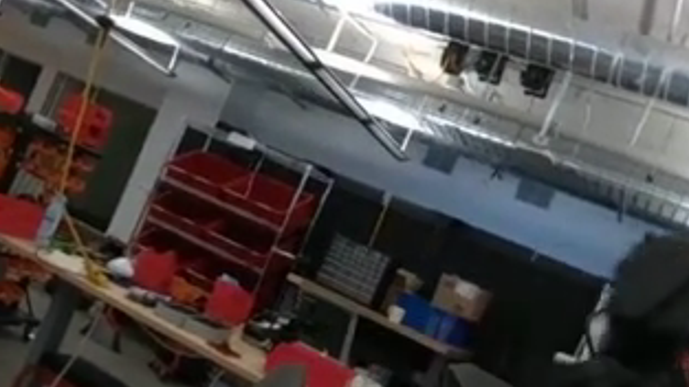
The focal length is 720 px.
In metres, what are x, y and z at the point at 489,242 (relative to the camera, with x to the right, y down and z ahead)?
(0.963, 0.338, 4.774)

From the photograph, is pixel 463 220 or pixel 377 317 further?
pixel 463 220

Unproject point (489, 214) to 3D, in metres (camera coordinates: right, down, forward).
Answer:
(0.991, 0.153, 4.935)

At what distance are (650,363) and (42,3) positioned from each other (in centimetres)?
565.2

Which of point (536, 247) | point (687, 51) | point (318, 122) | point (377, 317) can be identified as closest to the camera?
point (687, 51)

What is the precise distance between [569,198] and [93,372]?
3359 mm

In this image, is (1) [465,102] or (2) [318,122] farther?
(2) [318,122]

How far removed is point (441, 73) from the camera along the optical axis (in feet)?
15.504

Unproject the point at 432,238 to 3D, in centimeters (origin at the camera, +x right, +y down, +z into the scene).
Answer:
(58.6, 31.1, 480.2)

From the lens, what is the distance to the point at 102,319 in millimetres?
4098

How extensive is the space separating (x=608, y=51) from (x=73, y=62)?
3636 mm

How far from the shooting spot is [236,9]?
5.111m

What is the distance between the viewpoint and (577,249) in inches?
187.64

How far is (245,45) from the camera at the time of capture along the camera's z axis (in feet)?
17.337

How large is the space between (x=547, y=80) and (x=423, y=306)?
1.556 meters

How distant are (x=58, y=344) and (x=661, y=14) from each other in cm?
313.5

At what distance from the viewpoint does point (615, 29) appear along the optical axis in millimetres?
3654

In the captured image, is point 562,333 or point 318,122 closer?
point 562,333

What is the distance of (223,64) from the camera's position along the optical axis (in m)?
5.524

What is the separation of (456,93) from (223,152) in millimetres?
1716

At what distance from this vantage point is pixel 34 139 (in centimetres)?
321.5

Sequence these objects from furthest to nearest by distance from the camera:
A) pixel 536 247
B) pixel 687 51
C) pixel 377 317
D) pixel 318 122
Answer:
pixel 318 122
pixel 536 247
pixel 377 317
pixel 687 51

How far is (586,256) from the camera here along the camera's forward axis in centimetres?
473.7
